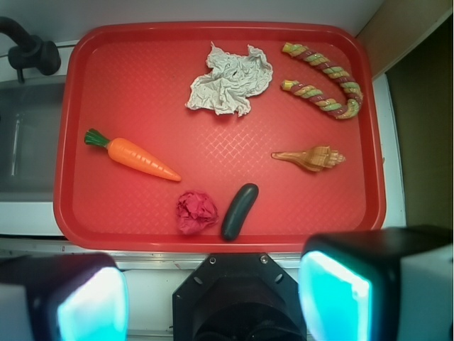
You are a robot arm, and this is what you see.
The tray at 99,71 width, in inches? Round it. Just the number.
16
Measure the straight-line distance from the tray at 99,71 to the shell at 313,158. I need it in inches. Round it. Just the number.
12
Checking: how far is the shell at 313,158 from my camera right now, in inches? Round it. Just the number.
11
